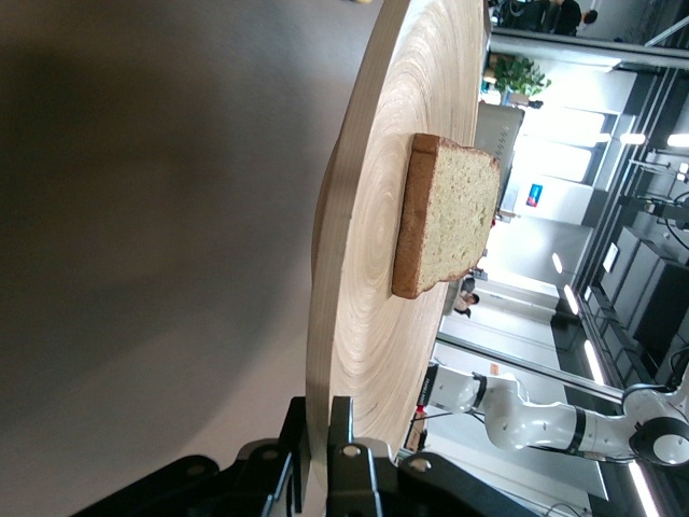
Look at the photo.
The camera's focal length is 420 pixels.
Prompt: How far into the scene is the spot at pixel x=607, y=458, counting from the camera? Tell me briefly.
Response: The camera depth at the spot at pixel x=607, y=458 is 98.0cm.

Prompt: Would you say the bread at x=448, y=215 lies more than 11cm from where the camera is?
Response: yes

Prompt: Which of these is closer to the viewer: the spot at pixel x=572, y=428 or the spot at pixel x=19, y=445? Answer in a sentence.
Response: Of the two, the spot at pixel x=572, y=428 and the spot at pixel x=19, y=445, the one nearest the camera is the spot at pixel x=19, y=445.

Prompt: Hey, which is nearer the camera, the spot at pixel x=255, y=255 or the spot at pixel x=51, y=456? Answer in a sentence.
Response: In this photo, of the spot at pixel x=255, y=255 and the spot at pixel x=51, y=456, the one closer to the camera is the spot at pixel x=51, y=456.

Prompt: What distance is the spot at pixel x=467, y=265 from the camera at? Tell me briefly.
Response: The spot at pixel x=467, y=265 sits 30.7cm from the camera.

Prompt: what is distance of the spot at pixel x=54, y=463 to the camera
Answer in a sentence.
Response: Judging by eye, the spot at pixel x=54, y=463 is 19.1cm from the camera.

Prompt: Straight-line distance, the spot at pixel x=467, y=265 to the bread at x=448, y=215? Answer in a sentence.
Response: Going straight from the spot at pixel x=467, y=265 to the bread at x=448, y=215 covers 7.0cm.

